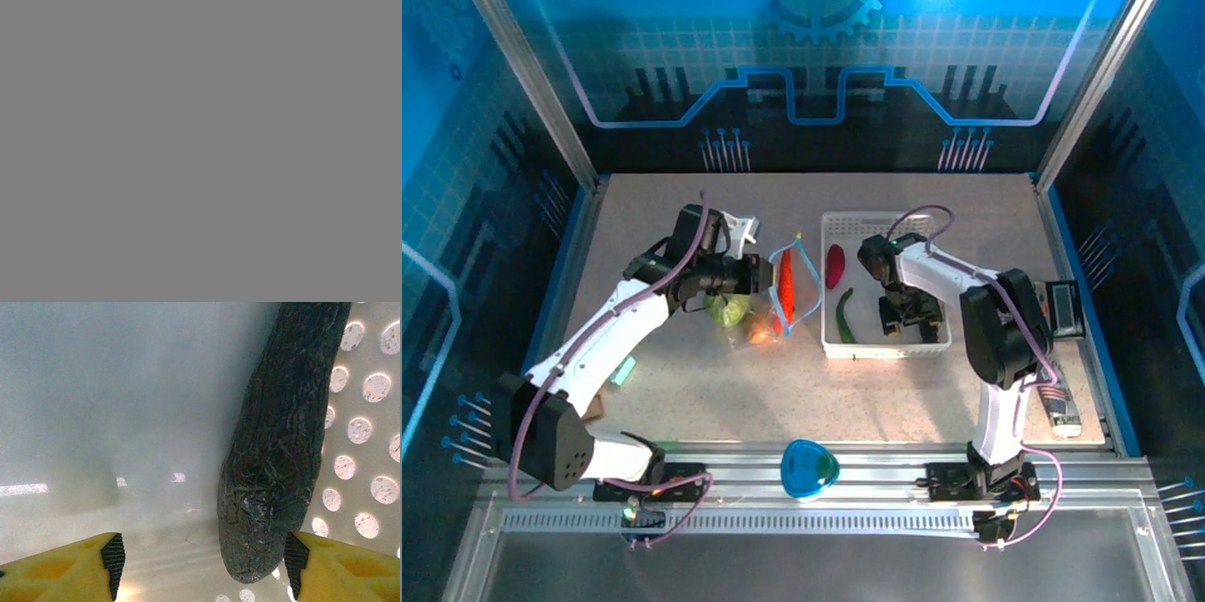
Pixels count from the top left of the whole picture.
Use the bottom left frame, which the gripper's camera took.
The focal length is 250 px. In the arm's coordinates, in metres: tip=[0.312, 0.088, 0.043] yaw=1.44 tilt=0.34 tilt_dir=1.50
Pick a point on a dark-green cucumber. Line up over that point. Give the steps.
Dark-green cucumber: at (281, 440)
Going straight down, the gripper lands at: (184, 502)
Error right in the picture ≈ 0.029 m
Error up in the picture ≈ 0.039 m
Picture right, in the arm's axes = (cos(yaw), sin(yaw)) = (cos(1.44), sin(1.44)) = (0.130, 0.991)
Picture up, in the arm's axes = (-sin(yaw), cos(yaw)) = (-0.991, 0.130)
Move = error right × picture right + error up × picture up = 0.029 × (0.130, 0.991) + 0.039 × (-0.991, 0.130) = (-0.035, 0.034) m
Target = tip + move = (0.312, 0.088) + (-0.035, 0.034) = (0.277, 0.122) m
Distance to move = √((-0.035)² + 0.034²) = 0.049 m
Lined up to begin with (within 0.02 m)? 0.049 ≥ 0.02, so no
